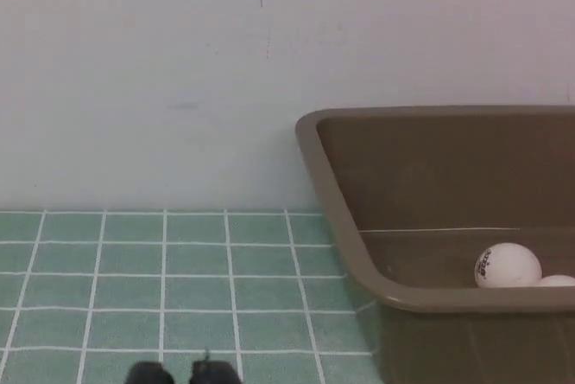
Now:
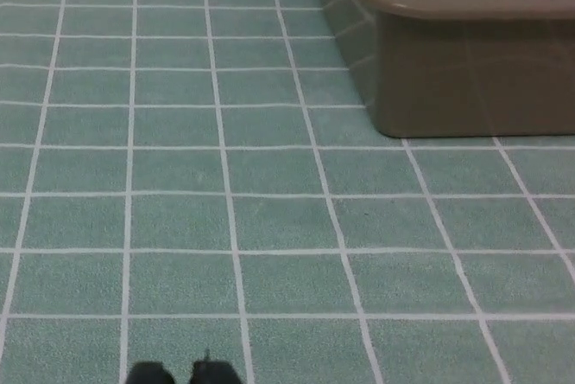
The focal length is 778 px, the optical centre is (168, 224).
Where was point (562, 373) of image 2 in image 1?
out of view
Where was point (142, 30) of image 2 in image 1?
[170, 268]
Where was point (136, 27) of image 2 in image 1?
[165, 265]
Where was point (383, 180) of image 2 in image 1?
out of view
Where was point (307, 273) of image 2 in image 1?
out of view
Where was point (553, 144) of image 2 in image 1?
out of view
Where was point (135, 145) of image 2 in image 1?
out of view
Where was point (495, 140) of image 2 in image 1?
out of view
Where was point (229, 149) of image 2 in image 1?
out of view
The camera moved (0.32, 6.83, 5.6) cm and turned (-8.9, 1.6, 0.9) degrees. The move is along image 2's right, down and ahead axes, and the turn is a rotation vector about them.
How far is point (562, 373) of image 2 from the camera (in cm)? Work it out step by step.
In image 1: out of view, so can't triangulate
Estimated depth ≈ 30.4 cm
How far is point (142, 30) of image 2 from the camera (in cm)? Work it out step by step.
In image 1: (170, 268)
Lens distortion: small
Without the rotation = (170, 268) rotated by (8.9, -1.6, -0.9) degrees = (148, 147)
Parallax in y = 147 − 30 = 117 px
Pixels from centre = 147 − 224 = -77 px
Depth = (focal length × move down − pixels from centre × move ahead) / parallax = (778 × 6.83 − (-77) × 5.6) / 117 = (5313.74 − (-431.2)) / 117 = 5744.94 / 117 = 49.1 cm
